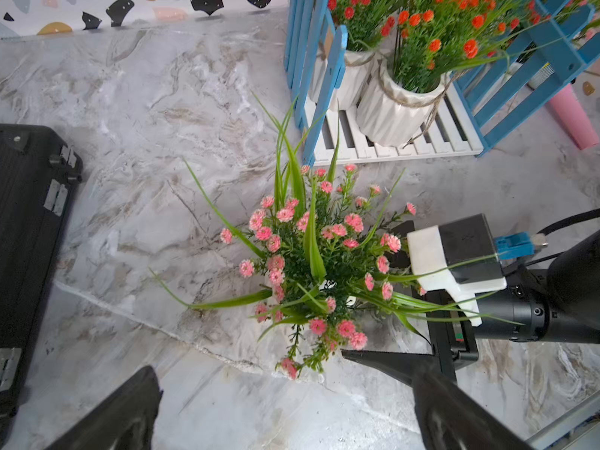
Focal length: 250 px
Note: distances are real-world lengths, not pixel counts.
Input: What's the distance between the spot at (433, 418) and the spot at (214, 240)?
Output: The estimated distance from the spot at (214, 240) to the spot at (433, 418) is 0.268 m.
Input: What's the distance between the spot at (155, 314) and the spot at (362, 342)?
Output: The estimated distance from the spot at (362, 342) to the spot at (155, 314) is 0.214 m.
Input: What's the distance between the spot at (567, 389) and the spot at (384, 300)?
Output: The estimated distance from the spot at (384, 300) to the spot at (567, 389) is 0.299 m.
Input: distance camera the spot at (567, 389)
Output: From where the picture was taken, the spot at (567, 389) is about 0.313 m away.
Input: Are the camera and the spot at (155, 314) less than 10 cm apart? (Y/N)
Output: N
